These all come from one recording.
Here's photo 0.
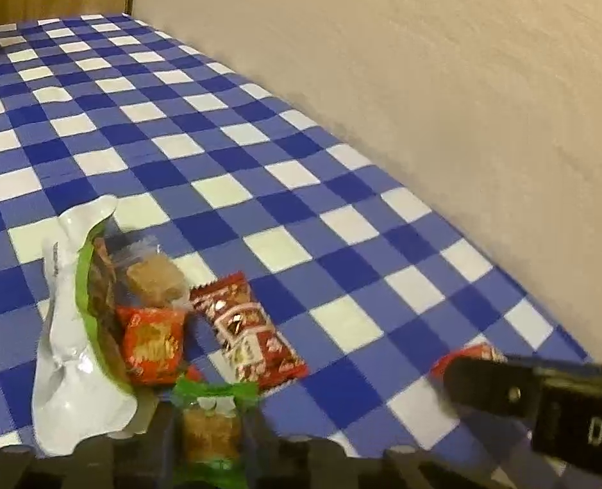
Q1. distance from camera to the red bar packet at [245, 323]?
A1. Approximately 19.0 centimetres.

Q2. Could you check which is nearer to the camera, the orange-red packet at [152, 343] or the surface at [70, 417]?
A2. Looks like the surface at [70, 417].

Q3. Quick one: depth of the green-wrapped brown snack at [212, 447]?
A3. 12.7 centimetres.

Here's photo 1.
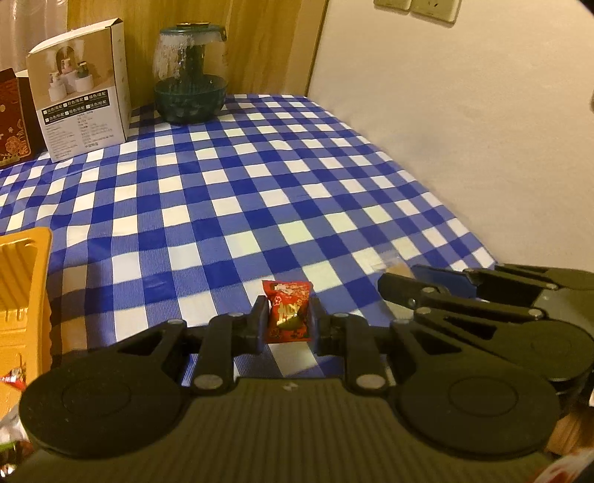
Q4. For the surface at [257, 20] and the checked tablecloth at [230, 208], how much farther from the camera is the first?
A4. 13.0 centimetres, approximately.

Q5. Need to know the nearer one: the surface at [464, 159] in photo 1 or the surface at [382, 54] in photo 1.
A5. The surface at [464, 159] in photo 1, by the look of it.

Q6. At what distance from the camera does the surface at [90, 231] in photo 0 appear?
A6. Looks like 18.7 centimetres.

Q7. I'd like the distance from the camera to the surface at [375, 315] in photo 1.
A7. Estimated at 21.8 centimetres.

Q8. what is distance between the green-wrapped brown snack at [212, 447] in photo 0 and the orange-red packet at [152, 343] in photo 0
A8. Around 5.3 centimetres, point to point.

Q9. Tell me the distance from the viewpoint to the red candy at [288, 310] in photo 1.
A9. Roughly 14.5 centimetres from the viewpoint.

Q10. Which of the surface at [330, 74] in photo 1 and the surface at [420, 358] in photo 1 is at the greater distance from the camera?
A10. The surface at [330, 74] in photo 1 is the more distant one.

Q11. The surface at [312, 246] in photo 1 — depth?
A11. Close to 26.2 centimetres.

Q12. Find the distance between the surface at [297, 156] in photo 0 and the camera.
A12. Roughly 33.0 centimetres.

